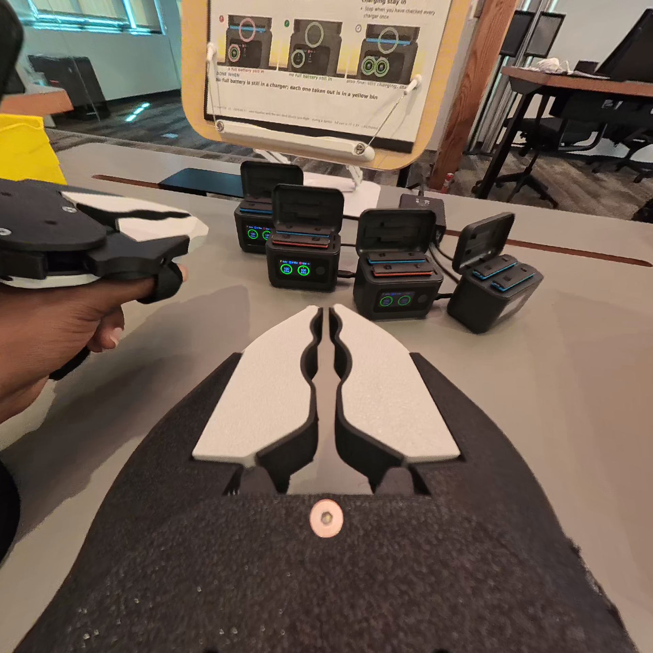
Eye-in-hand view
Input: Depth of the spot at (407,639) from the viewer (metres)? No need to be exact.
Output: Roughly 0.04 metres from the viewpoint.
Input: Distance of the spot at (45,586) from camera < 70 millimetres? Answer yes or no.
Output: No.
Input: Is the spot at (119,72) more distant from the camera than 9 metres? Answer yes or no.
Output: No.
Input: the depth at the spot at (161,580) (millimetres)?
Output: 42 millimetres or so.
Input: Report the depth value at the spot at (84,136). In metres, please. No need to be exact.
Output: I'd estimate 2.86 metres.
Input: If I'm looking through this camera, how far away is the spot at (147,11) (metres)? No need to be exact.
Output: It's roughly 4.21 metres from the lens.
